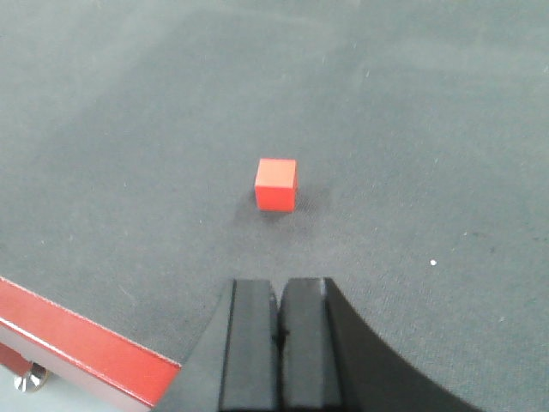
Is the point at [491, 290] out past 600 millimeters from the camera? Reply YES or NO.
NO
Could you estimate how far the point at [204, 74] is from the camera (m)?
0.567 meters
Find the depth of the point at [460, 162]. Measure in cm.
43.0 centimeters
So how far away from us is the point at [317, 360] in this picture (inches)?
3.4 inches
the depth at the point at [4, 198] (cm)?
42.9 centimeters
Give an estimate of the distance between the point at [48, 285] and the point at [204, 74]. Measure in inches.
12.9 inches
